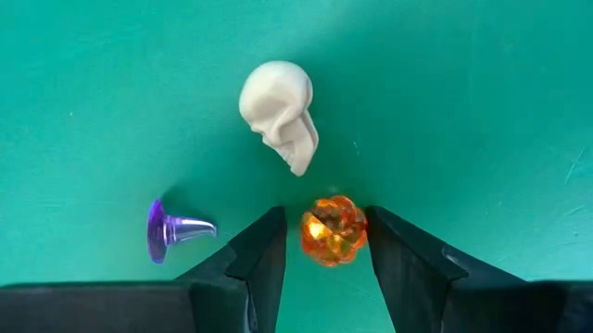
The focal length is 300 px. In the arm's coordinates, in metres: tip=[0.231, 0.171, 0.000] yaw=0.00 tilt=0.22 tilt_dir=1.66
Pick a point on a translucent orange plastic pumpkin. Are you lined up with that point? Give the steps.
Translucent orange plastic pumpkin: at (331, 229)
Going straight down, the gripper lands at: (327, 221)
Offset right in the image ≈ 0.001 m
Offset up in the image ≈ 0.000 m
Image right, in the arm's axes = (cos(yaw), sin(yaw)) = (cos(0.00), sin(0.00)) = (1.000, 0.000)
Image up, in the arm's axes = (-sin(yaw), cos(yaw)) = (0.000, 1.000)
Move = offset right × image right + offset up × image up = 0.001 × (1.000, 0.000) + 0.000 × (0.000, 1.000) = (0.001, 0.000) m
New position = tip + move = (0.231, 0.171) + (0.001, 0.000) = (0.232, 0.171) m
Distance to move = √(0.001² + 0.000²) = 0.001 m
Lined up (within 0.02 m)? 0.001 < 0.02, so yes
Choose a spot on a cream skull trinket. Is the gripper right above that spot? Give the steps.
Cream skull trinket: at (281, 113)
Going straight down, the gripper lands at: (327, 221)
Offset right in the image ≈ -0.015 m
Offset up in the image ≈ 0.038 m
Image right, in the arm's axes = (cos(yaw), sin(yaw)) = (cos(0.00), sin(0.00)) = (1.000, 0.000)
Image up, in the arm's axes = (-sin(yaw), cos(yaw)) = (0.000, 1.000)
Move = offset right × image right + offset up × image up = -0.015 × (1.000, 0.000) + 0.038 × (0.000, 1.000) = (-0.015, 0.038) m
New position = tip + move = (0.231, 0.171) + (-0.015, 0.038) = (0.216, 0.209) m
Distance to move = √((-0.015)² + 0.038²) = 0.041 m
Lined up (within 0.02 m)? 0.041 ≥ 0.02, so no
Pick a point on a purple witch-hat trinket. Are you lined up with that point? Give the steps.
Purple witch-hat trinket: at (171, 229)
Going straight down, the gripper lands at: (327, 221)
Offset right in the image ≈ -0.055 m
Offset up in the image ≈ -0.001 m
Image right, in the arm's axes = (cos(yaw), sin(yaw)) = (cos(0.00), sin(0.00)) = (1.000, 0.000)
Image up, in the arm's axes = (-sin(yaw), cos(yaw)) = (0.000, 1.000)
Move = offset right × image right + offset up × image up = -0.055 × (1.000, 0.000) + (-0.001) × (0.000, 1.000) = (-0.055, -0.001) m
New position = tip + move = (0.231, 0.171) + (-0.055, -0.001) = (0.176, 0.170) m
Distance to move = √((-0.055)² + (-0.001)²) = 0.055 m
Lined up (within 0.02 m)? 0.055 ≥ 0.02, so no
